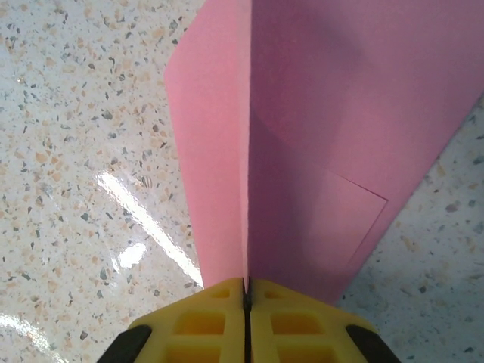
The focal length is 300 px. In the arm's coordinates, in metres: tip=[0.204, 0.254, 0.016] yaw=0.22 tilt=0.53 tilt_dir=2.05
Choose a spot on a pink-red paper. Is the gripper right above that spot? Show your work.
Pink-red paper: pixel (314, 109)
Where the gripper would land: (251, 286)
Gap right in the image ≈ 0.023 m
Gap up in the image ≈ 0.060 m
Image right, in the arm's axes = (cos(yaw), sin(yaw)) = (cos(0.22), sin(0.22)) = (0.976, 0.218)
Image up, in the arm's axes = (-sin(yaw), cos(yaw)) = (-0.218, 0.976)
Move = gap right * image right + gap up * image up = 0.023 * (0.976, 0.218) + 0.060 * (-0.218, 0.976) = (0.009, 0.064) m
New position = tip + move = (0.204, 0.254) + (0.009, 0.064) = (0.213, 0.318) m
Length of the move = sqrt(0.009^2 + 0.064^2) = 0.065 m
Lined up (within 0.02 m)? 0.065 >= 0.02, so no
